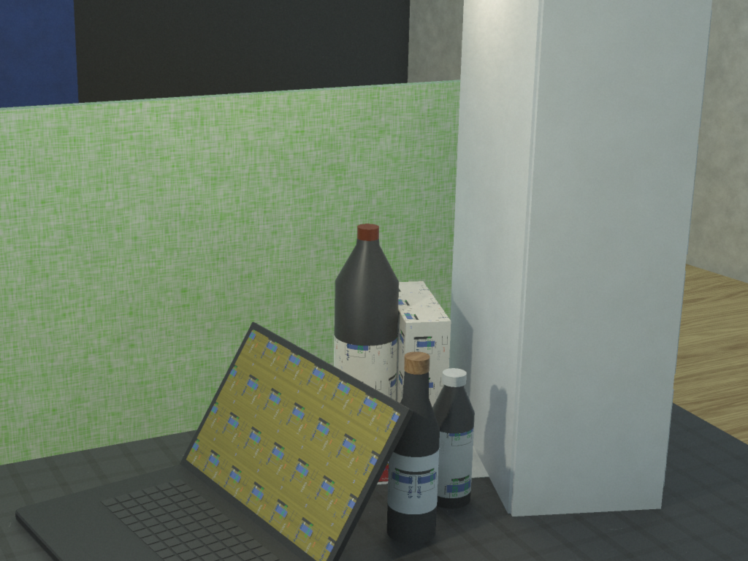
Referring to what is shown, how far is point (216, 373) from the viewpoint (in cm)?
223.1

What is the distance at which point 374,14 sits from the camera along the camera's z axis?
5930mm

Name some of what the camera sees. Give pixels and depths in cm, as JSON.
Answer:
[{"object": "laptop", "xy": [244, 472], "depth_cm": 162.3}]

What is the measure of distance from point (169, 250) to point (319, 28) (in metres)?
3.798

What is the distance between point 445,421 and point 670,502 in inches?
12.73

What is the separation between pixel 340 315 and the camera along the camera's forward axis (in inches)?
69.32

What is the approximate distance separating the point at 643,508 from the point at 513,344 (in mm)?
284

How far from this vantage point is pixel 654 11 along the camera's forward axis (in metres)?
1.454

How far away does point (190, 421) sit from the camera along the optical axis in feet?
7.331

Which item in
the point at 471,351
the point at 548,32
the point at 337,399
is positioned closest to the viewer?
the point at 548,32

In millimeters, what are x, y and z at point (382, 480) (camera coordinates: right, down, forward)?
(11, 265, 1713)

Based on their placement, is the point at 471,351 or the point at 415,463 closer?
the point at 415,463

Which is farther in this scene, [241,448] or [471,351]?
[471,351]

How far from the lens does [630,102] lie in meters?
1.483

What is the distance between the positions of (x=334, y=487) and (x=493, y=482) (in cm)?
29.3

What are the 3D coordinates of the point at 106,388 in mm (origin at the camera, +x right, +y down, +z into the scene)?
(-445, 180, 2145)

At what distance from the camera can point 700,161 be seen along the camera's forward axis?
4.843 metres

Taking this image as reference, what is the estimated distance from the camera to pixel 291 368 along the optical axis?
1637 mm
